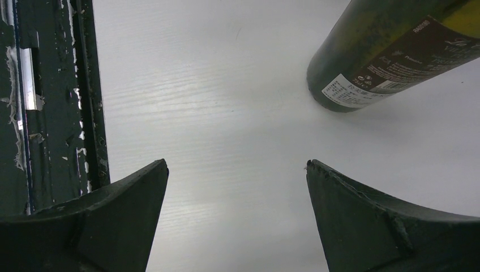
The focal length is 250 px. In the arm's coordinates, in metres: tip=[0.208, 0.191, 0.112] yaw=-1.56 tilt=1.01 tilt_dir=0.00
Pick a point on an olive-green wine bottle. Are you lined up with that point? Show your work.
Olive-green wine bottle: at (397, 42)
Where the gripper would land, going straight down: (236, 165)
Gap right in the image ≈ 0.081 m
Gap up in the image ≈ 0.060 m
Image right, in the arm's axes = (cos(yaw), sin(yaw)) = (cos(-1.56), sin(-1.56)) = (0.011, -1.000)
Image up, in the arm's axes = (-sin(yaw), cos(yaw)) = (1.000, 0.011)
Move = gap right · image right + gap up · image up = 0.081 · (0.011, -1.000) + 0.060 · (1.000, 0.011) = (0.061, -0.080) m
New position = tip + move = (0.208, 0.191) + (0.061, -0.080) = (0.269, 0.111) m
Length of the move = √(0.061² + (-0.080)²) = 0.101 m
Lined up (within 0.02 m)? 0.101 ≥ 0.02, so no
